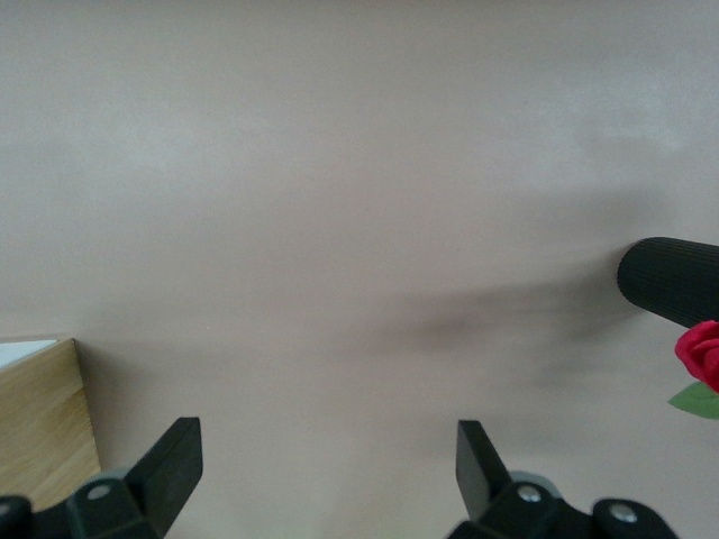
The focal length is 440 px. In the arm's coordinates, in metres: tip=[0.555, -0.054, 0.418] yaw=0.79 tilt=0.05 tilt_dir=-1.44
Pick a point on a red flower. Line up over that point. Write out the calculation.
Red flower: at (702, 350)
Going straight down, the gripper lands at: (361, 267)
Gap right in the image ≈ 0.190 m
Gap up in the image ≈ 0.003 m
Image right, in the arm's axes = (cos(yaw), sin(yaw)) = (cos(0.79), sin(0.79)) = (0.704, 0.710)
Image up, in the arm's axes = (-sin(yaw), cos(yaw)) = (-0.710, 0.704)
Move = gap right × image right + gap up × image up = 0.190 × (0.704, 0.710) + 0.003 × (-0.710, 0.704) = (0.132, 0.137) m
New position = tip + move = (0.555, -0.054) + (0.132, 0.137) = (0.687, 0.083) m
Distance to move = √(0.132² + 0.137²) = 0.190 m
Lined up already (within 0.02 m)? 0.190 ≥ 0.02, so no
